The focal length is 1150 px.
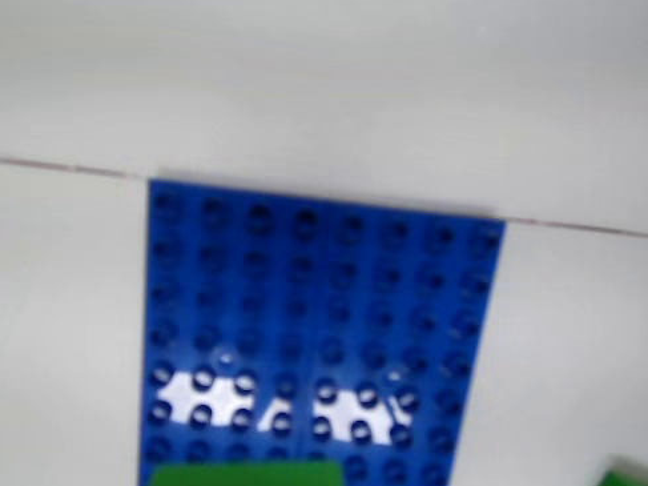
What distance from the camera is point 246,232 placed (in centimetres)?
39.0

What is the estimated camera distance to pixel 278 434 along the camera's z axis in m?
0.41

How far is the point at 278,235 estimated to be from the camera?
0.39 m

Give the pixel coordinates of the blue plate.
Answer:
(316, 341)

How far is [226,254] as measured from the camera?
0.39 metres
